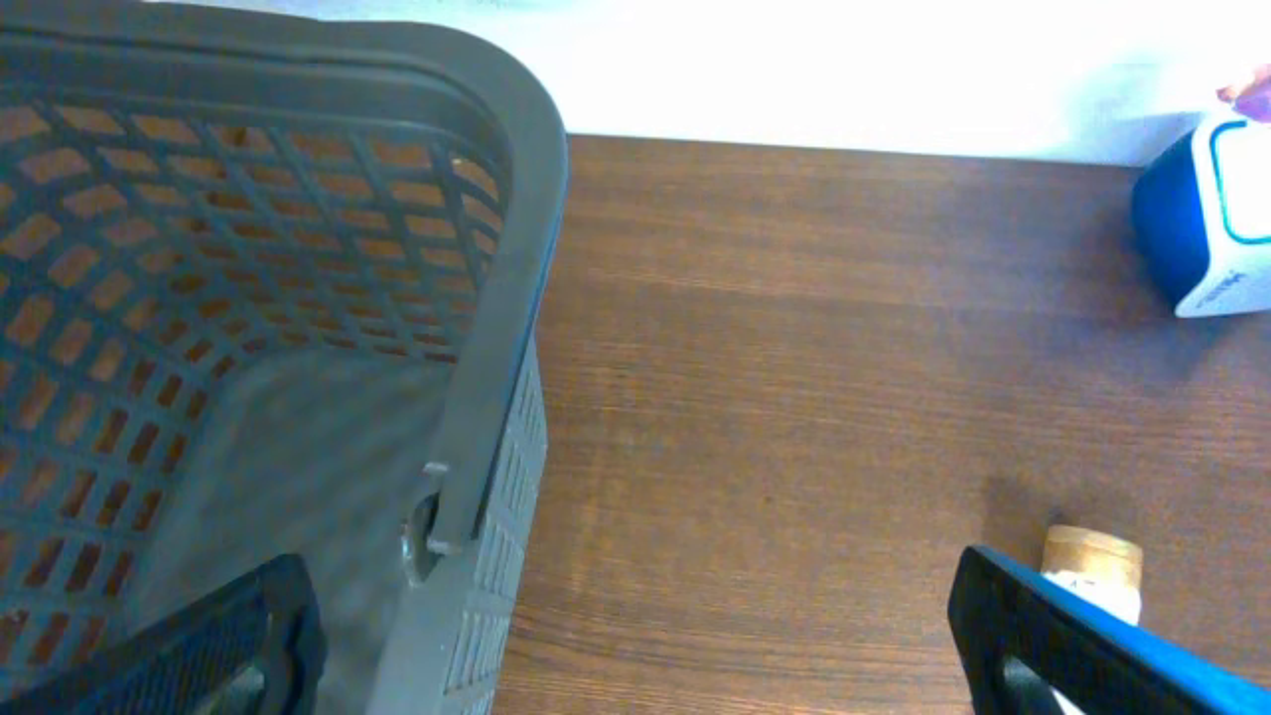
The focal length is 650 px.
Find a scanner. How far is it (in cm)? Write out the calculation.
Pixel: (1212, 227)
Edge pixels: (1200, 124), (1200, 316)
Size in pixels = 316 - 124 = 192 px
Real size ≈ 13.6 cm
Distance = focal length · real size / size in pixels = 650 · 13.6 / 192 = 46.0 cm
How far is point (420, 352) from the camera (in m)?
0.45
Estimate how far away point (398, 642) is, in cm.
15.2
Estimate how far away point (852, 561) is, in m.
0.42
